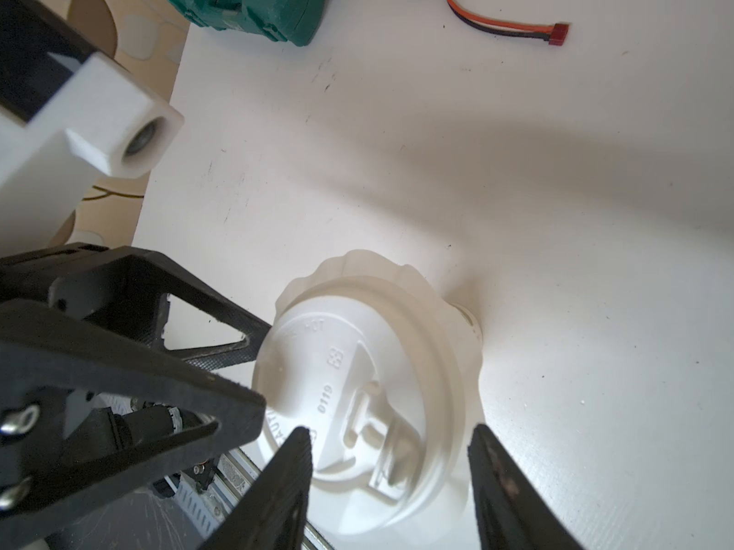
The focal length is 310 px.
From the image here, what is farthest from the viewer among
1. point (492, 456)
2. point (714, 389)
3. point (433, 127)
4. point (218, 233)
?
point (218, 233)

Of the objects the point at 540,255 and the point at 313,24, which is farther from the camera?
the point at 313,24

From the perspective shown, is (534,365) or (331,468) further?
(534,365)

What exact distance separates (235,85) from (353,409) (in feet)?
1.49

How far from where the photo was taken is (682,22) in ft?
0.68

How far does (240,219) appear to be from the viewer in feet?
1.34

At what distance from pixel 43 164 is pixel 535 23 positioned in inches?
13.23

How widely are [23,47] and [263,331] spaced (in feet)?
0.41

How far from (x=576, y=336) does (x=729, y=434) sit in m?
0.10

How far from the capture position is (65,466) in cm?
11.1

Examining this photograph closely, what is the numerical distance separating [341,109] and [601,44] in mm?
240

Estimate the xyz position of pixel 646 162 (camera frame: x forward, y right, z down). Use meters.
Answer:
(0.216, 0.206, -0.077)

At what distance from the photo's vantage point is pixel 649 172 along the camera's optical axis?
0.703 ft

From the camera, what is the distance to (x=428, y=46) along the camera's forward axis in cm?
29.7

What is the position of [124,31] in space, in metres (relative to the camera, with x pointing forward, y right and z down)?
(0.507, -0.386, -0.362)

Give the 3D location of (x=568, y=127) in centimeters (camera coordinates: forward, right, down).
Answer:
(24.0, 16.3, -11.1)

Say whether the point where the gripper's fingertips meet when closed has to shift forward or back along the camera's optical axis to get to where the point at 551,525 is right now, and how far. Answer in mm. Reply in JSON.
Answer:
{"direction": "back", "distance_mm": 35}

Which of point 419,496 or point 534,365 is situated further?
point 534,365

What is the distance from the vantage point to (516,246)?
0.835ft

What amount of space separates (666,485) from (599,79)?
0.28 m

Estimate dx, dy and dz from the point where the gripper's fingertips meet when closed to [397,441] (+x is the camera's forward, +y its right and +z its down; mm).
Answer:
(12, 5, 5)

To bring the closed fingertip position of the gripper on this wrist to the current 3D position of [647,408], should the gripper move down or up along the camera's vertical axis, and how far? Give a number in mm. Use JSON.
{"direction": "down", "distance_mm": 40}

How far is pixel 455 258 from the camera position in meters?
0.28

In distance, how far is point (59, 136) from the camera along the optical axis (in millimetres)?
112

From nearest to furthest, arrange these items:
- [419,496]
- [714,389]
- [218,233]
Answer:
[419,496], [714,389], [218,233]

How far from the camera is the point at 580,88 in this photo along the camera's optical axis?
0.776ft

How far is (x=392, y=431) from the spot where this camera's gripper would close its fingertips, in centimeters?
1.4
